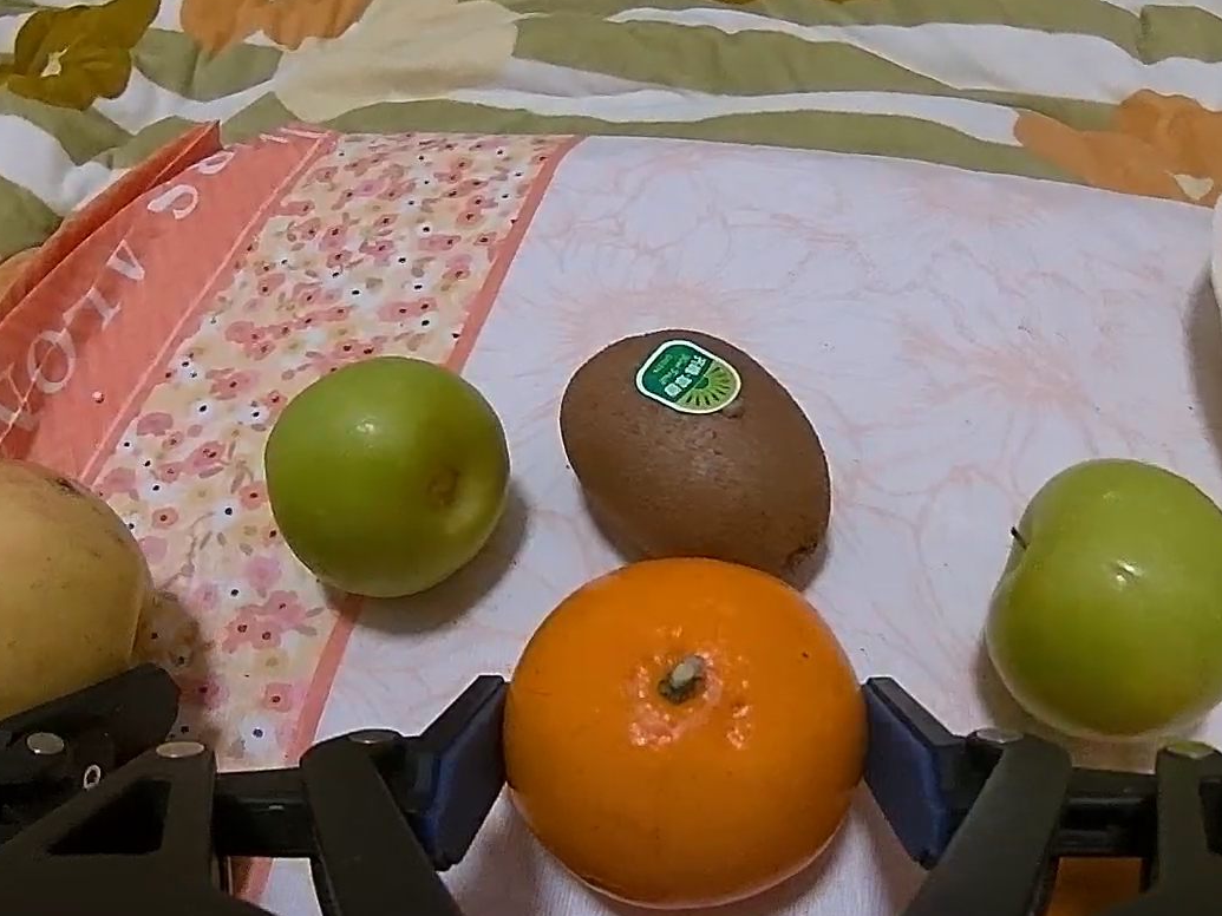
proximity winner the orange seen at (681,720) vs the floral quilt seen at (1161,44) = the orange
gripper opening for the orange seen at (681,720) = 5.3 cm
